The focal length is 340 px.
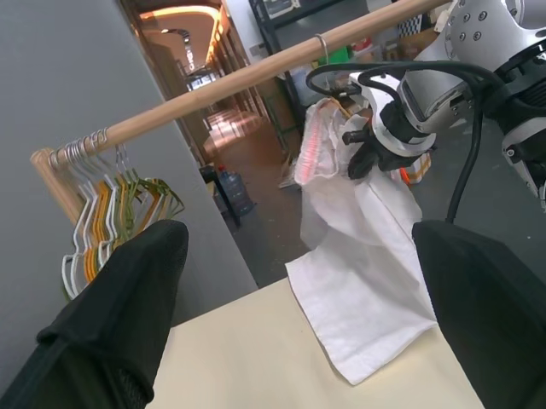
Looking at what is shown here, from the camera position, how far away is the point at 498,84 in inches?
9.55

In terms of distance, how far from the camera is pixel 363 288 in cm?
43.5

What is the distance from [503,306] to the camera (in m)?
0.06

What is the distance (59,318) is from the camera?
6.1 cm

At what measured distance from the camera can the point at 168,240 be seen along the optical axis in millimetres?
87

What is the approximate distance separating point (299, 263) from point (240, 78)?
0.939ft

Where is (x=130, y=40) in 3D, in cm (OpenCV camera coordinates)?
(-39.9, -46.6, 94.4)

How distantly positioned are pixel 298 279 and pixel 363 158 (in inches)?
8.84

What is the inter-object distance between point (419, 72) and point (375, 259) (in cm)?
22.4

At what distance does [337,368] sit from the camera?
13.70 inches

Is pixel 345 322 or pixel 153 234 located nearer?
pixel 153 234

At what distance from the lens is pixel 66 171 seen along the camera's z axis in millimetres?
474

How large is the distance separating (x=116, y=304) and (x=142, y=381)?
19 millimetres

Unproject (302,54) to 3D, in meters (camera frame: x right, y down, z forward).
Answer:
(0.039, -0.196, 0.435)

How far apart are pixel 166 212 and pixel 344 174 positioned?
0.34m

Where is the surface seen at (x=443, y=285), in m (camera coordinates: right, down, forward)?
(0.043, 0.020, 0.084)

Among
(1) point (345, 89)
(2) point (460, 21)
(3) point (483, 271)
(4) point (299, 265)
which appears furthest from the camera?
(4) point (299, 265)

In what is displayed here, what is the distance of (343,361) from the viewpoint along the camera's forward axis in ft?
1.16

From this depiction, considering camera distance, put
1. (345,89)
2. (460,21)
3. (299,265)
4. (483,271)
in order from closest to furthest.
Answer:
1. (483,271)
2. (460,21)
3. (345,89)
4. (299,265)

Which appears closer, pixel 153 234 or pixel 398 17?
pixel 153 234

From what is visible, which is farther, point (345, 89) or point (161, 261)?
point (345, 89)

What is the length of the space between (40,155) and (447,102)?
496mm

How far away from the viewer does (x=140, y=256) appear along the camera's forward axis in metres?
0.07
